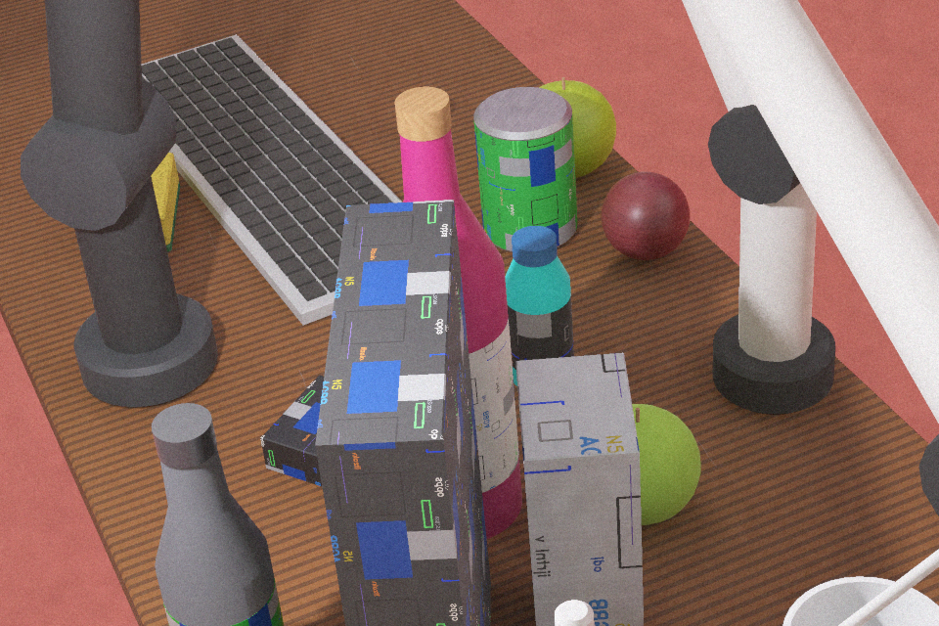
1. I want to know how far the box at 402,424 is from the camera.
Roughly 2.6 ft
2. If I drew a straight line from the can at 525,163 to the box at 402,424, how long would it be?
Roughly 1.8 ft
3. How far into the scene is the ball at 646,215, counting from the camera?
Roughly 4.3 ft
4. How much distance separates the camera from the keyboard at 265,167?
Roughly 4.9 ft
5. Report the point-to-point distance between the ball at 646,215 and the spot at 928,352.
Roughly 1.6 ft
